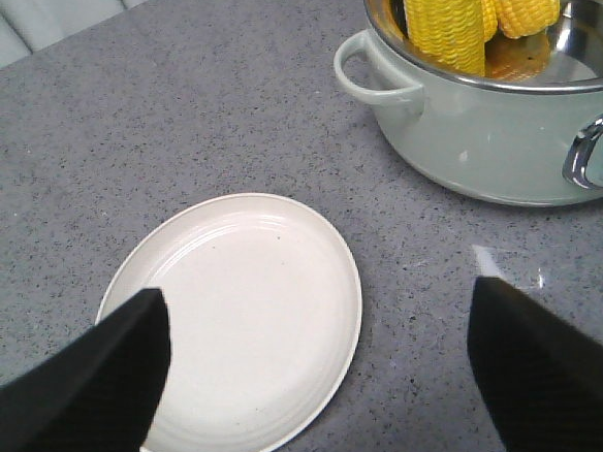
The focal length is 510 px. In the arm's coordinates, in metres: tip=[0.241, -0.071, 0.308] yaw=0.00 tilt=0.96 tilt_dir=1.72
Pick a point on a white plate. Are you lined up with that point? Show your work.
White plate: pixel (247, 314)
Going straight down, the gripper lands at: (390, 443)
Offset right in the picture ~ -0.099 m
Offset up in the picture ~ 0.086 m
Picture right, in the arm's axes = (cos(yaw), sin(yaw)) = (cos(0.00), sin(0.00)) = (1.000, 0.000)
Picture up, in the arm's axes = (-sin(yaw), cos(yaw)) = (0.000, 1.000)
Move = offset right * picture right + offset up * picture up = -0.099 * (1.000, 0.000) + 0.086 * (0.000, 1.000) = (-0.099, 0.086) m
Goal = tip + move = (0.241, -0.071) + (-0.099, 0.086) = (0.142, 0.015) m
Length of the move = sqrt((-0.099)**2 + 0.086**2) = 0.131 m
Lined up (within 0.02 m)? 0.131 >= 0.02, so no
